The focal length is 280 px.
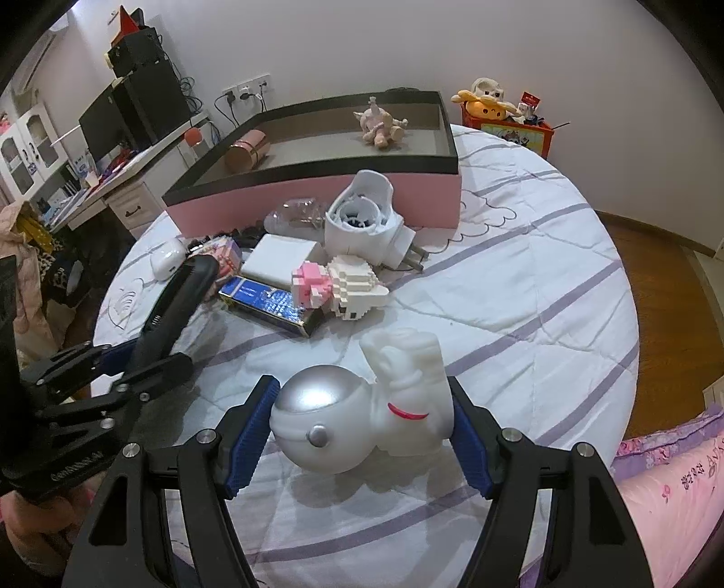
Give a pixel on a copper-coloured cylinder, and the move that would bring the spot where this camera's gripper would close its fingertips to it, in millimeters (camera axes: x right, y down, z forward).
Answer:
(247, 152), offset (-137, -233, 159)

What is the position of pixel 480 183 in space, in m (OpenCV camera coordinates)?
(0.118, -0.120, 0.227)

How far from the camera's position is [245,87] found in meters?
0.85

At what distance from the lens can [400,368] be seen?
86 mm

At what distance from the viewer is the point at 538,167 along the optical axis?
23.3cm

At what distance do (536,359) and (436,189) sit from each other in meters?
0.13

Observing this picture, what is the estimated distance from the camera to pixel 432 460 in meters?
0.11

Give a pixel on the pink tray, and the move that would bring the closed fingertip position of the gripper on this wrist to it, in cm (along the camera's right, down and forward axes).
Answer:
[294, 188], offset (-4.9, -12.9, 6.6)

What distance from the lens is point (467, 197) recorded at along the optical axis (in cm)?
21.7

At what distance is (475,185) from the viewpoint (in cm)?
22.6

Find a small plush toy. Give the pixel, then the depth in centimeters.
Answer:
[380, 127], 27.2 centimeters

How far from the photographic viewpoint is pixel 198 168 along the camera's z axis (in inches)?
10.27

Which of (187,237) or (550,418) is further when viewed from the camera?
(187,237)

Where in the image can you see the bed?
(521, 290)

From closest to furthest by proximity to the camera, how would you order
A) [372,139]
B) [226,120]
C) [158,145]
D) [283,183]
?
[283,183], [372,139], [158,145], [226,120]

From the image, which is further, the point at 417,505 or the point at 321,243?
the point at 321,243

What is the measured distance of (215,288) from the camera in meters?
0.19

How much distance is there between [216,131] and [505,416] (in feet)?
4.91

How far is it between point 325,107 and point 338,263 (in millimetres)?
311

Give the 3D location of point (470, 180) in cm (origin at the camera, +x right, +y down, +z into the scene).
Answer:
(11.0, -12.5, 23.2)

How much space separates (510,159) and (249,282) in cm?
29.4
